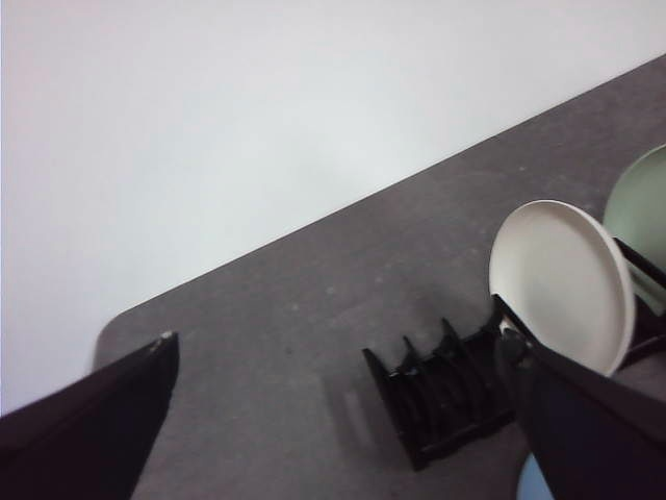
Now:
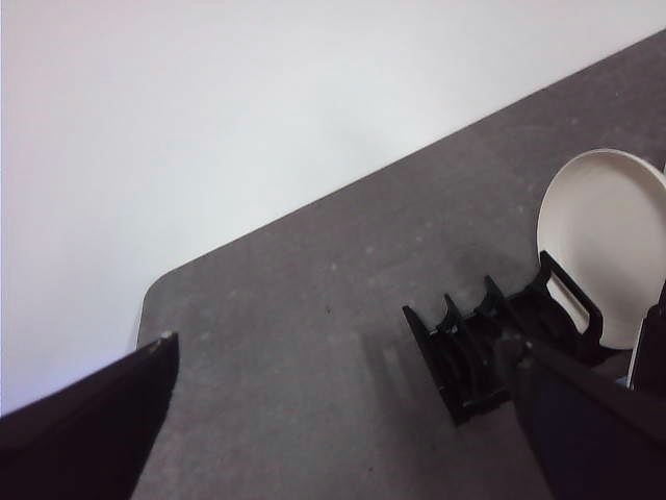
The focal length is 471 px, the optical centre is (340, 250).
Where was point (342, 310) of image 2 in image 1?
[303, 352]
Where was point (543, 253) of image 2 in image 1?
[495, 296]
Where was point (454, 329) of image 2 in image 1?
[413, 371]
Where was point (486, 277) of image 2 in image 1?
[443, 319]
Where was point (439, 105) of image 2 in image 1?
[397, 150]
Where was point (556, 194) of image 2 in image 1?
[506, 240]
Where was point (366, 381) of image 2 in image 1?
[327, 426]
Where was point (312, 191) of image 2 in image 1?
[274, 230]
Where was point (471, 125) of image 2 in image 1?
[428, 169]
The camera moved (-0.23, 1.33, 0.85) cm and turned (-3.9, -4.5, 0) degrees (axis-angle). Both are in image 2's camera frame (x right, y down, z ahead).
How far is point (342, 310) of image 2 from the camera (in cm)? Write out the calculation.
Match in image 1: (303, 352)
Lens distortion: small
Corrected for the turn = (303, 352) rotated by (3.9, 4.5, 0) degrees = (340, 319)
Disparity in y = 319 − 310 = 9 px, too small to triangulate
Estimated depth ≈ 70.1 cm
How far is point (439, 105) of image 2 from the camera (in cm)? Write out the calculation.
Match in image 1: (397, 150)
Lens distortion: small
Corrected for the turn = (397, 150) rotated by (3.9, 4.5, 0) degrees = (436, 114)
Disparity in y = 114 − 105 = 9 px, too small to triangulate
Estimated depth ≈ 86.0 cm
